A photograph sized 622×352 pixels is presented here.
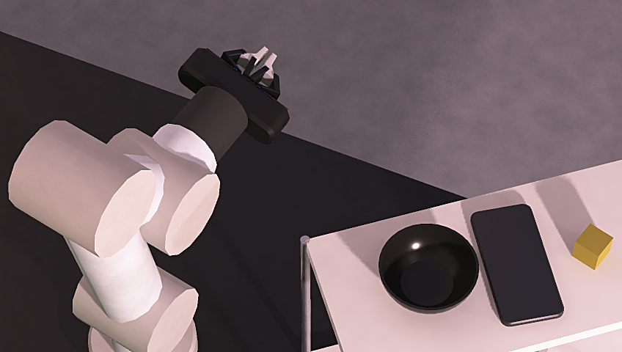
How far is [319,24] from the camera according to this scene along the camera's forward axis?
350.5 cm

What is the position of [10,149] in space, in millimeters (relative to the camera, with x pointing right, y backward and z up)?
(-414, -2192, 36)

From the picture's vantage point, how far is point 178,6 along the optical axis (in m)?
3.534

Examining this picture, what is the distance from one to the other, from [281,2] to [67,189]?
78.50 inches

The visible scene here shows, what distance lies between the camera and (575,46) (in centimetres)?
347.0

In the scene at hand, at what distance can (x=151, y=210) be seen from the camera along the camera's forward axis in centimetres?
171.0

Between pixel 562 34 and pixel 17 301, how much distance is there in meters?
1.770

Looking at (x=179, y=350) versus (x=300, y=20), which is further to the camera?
(x=300, y=20)

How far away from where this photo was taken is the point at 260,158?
7.164 feet

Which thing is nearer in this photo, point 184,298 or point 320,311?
point 184,298

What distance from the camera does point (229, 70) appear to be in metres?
1.859

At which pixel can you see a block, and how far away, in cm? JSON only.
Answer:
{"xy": [592, 246], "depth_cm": 173.1}

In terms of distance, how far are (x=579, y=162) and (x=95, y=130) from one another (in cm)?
138.8

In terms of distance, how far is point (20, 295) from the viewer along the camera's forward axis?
206.5 centimetres

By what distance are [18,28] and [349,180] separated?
5.063 feet

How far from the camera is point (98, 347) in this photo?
78.09 inches

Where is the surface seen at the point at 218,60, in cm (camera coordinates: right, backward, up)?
(-10.9, -186.0, 13.5)

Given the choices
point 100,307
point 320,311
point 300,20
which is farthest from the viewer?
point 300,20
